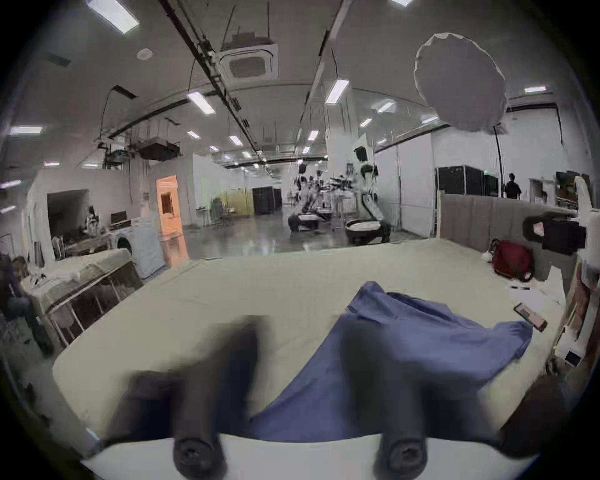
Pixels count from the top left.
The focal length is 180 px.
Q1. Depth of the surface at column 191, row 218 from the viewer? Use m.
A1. Close to 6.127 metres.

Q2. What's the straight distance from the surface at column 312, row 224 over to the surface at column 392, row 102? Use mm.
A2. About 7004 millimetres.

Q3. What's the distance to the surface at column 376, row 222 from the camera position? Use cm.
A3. The surface at column 376, row 222 sits about 257.0 centimetres away.

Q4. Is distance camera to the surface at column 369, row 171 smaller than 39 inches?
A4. no

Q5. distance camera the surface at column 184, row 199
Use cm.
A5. Looks like 593.3 centimetres.

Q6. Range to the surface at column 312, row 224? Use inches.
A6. Close to 153.0 inches.

